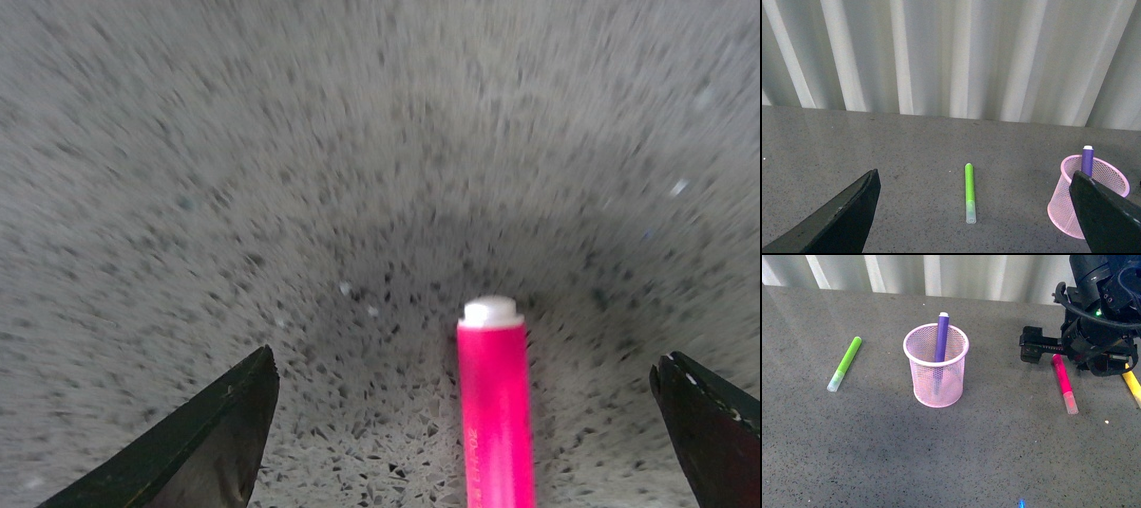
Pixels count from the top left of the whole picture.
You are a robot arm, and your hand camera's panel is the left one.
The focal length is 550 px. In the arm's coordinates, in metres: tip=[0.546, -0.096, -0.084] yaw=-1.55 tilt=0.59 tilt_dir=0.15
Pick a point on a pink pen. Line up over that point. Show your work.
Pink pen: at (495, 413)
Where the gripper would land: (462, 349)
Gap right in the picture: about 0.008 m
Gap up in the picture: about -0.017 m
Picture right, in the arm's axes = (cos(yaw), sin(yaw)) = (cos(-1.55), sin(-1.55)) = (0.021, -1.000)
Picture up, in the arm's axes = (-sin(yaw), cos(yaw)) = (1.000, 0.021)
Move = gap right * picture right + gap up * picture up = 0.008 * (0.021, -1.000) + (-0.017) * (1.000, 0.021) = (-0.017, -0.008) m
Goal = tip + move = (0.546, -0.096) + (-0.017, -0.008) = (0.529, -0.104) m
Length of the move = sqrt((-0.017)^2 + (-0.008)^2) = 0.019 m
Lined up to begin with (within 0.02 m)? 0.019 < 0.02, so yes
